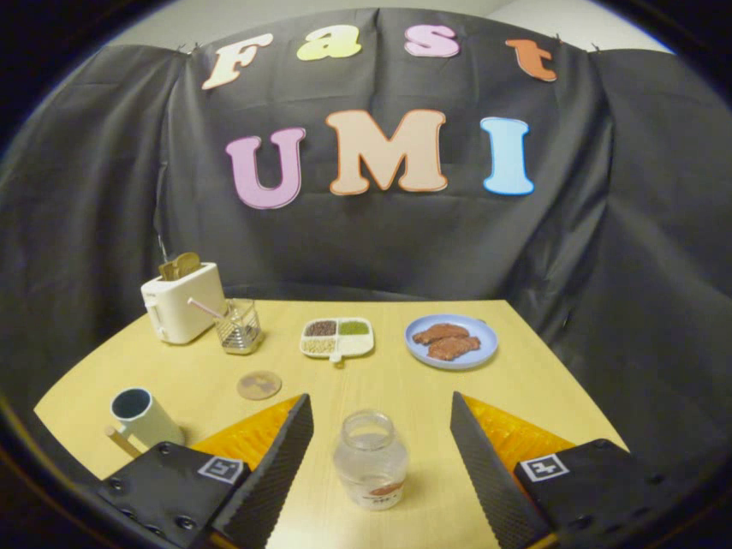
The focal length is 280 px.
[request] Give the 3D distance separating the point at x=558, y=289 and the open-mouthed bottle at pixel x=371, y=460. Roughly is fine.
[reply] 821 millimeters
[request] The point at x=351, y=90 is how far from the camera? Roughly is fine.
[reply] 680 millimeters
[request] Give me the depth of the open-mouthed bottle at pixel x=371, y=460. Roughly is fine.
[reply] 158 millimeters
